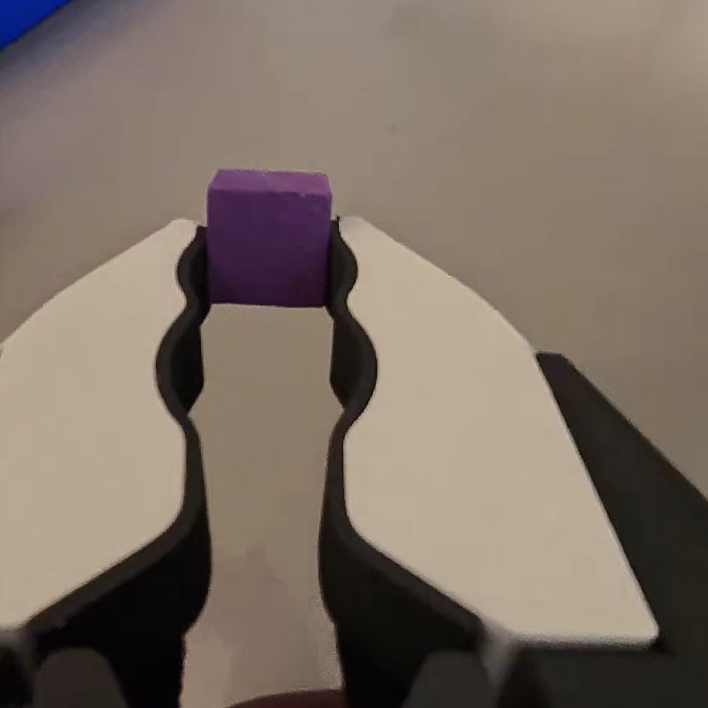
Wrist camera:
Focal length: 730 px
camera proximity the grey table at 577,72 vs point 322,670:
point 322,670
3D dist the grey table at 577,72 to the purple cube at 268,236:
262 millimeters
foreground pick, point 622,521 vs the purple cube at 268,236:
point 622,521
